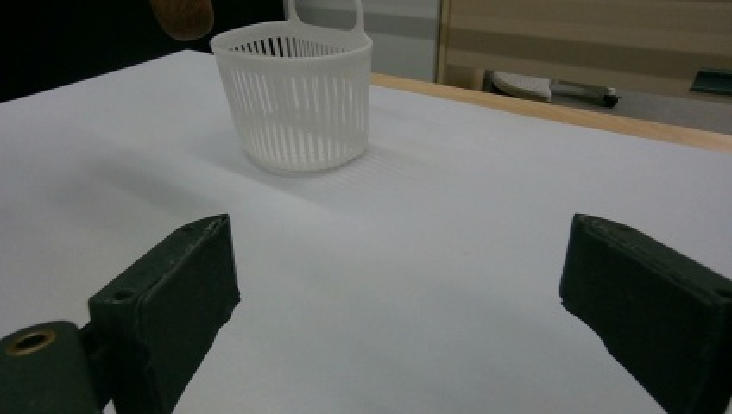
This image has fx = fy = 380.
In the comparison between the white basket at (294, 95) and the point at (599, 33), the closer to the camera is the white basket at (294, 95).
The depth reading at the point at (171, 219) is 27.3 cm.
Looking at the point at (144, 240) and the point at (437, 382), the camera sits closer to the point at (437, 382).
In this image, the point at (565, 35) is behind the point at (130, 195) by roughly 90.2 cm.
